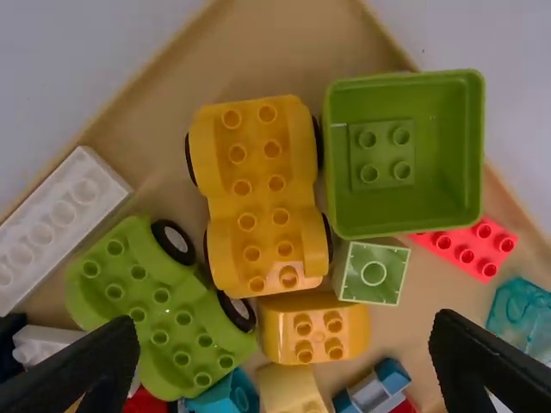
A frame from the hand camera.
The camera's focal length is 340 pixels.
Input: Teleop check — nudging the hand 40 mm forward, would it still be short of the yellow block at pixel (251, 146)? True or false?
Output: True.
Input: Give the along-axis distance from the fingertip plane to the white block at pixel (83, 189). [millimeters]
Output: The white block at pixel (83, 189) is 86 mm ahead.
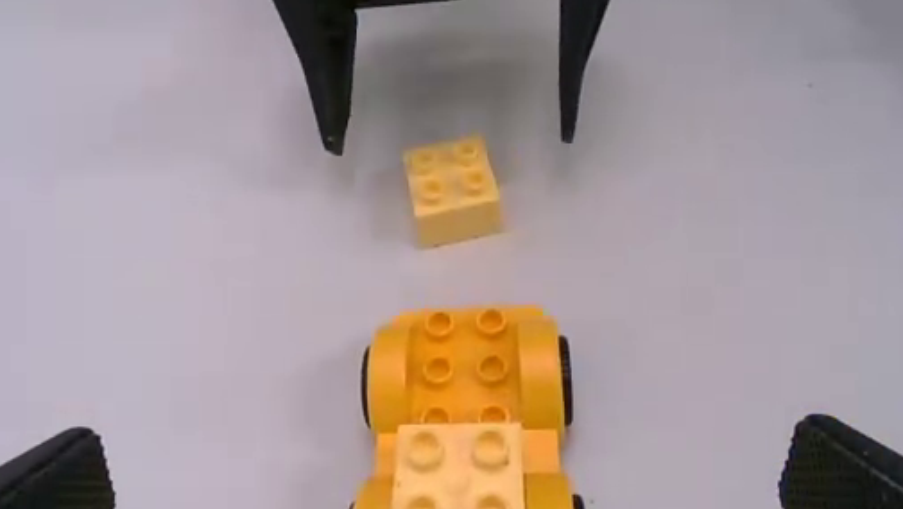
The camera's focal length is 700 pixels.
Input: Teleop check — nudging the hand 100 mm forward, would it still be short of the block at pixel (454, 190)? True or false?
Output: True.
